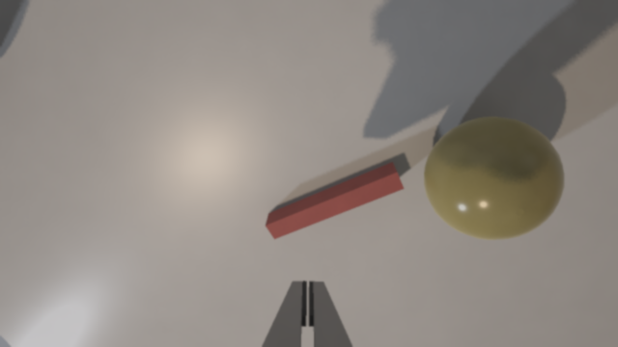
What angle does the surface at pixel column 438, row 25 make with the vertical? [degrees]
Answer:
90
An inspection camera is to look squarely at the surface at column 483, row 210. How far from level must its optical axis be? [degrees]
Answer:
66
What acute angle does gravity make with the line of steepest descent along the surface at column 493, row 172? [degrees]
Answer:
53
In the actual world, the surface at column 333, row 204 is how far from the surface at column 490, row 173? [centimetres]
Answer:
8.0
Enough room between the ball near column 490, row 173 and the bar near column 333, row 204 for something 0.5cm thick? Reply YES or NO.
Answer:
YES
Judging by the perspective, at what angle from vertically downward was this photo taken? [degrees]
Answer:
27
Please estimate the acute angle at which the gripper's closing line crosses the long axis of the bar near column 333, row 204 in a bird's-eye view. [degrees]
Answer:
27
